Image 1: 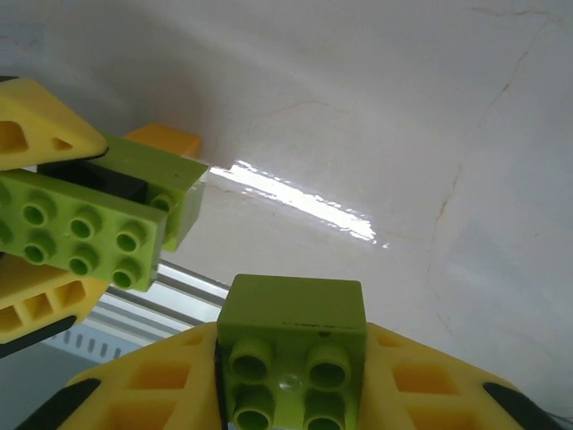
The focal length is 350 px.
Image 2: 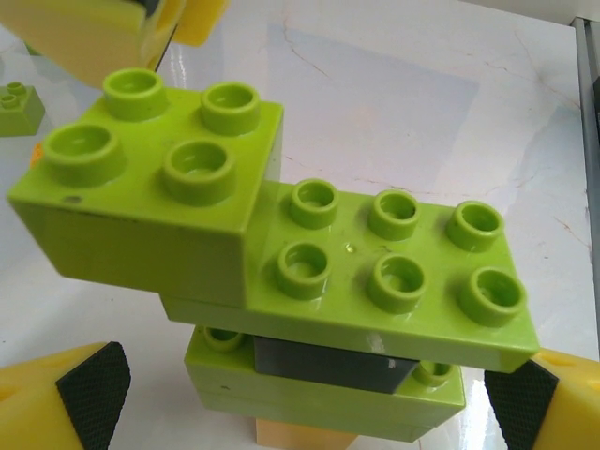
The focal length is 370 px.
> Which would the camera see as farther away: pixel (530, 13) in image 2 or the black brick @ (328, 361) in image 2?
pixel (530, 13) in image 2
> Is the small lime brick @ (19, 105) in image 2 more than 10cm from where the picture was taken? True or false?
true
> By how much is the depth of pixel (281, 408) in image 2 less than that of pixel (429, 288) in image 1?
15.1cm
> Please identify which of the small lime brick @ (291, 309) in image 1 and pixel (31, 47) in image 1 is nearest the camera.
the small lime brick @ (291, 309) in image 1
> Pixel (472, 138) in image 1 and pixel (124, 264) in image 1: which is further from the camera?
pixel (472, 138) in image 1
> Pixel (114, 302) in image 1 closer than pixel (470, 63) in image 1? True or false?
false
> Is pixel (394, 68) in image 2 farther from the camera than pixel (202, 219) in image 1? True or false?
true
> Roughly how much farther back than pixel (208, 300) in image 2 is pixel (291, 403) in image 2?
3.1cm
